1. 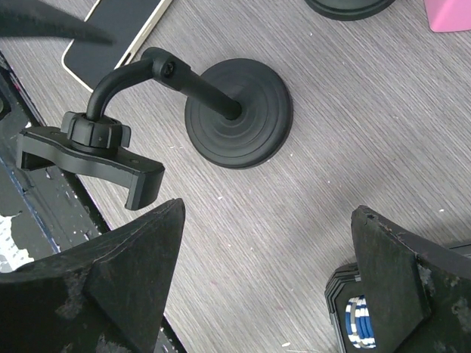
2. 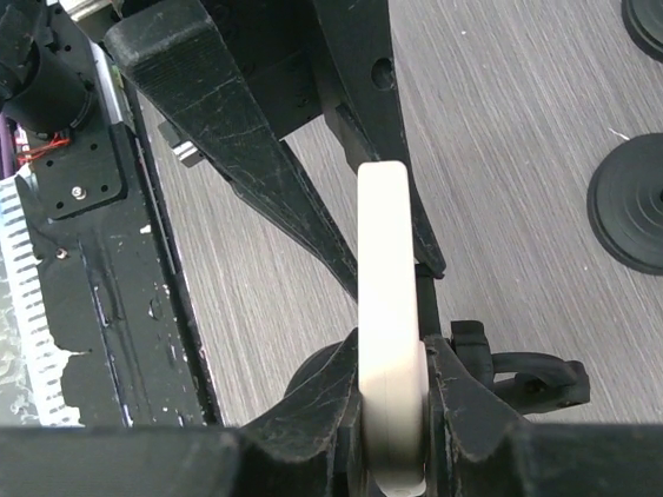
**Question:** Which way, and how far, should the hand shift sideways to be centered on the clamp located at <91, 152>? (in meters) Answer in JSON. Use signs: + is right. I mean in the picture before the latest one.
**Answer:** {"right_m": -0.092}

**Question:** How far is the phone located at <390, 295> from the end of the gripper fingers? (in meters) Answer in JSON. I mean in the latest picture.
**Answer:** {"result_m": 0.045}

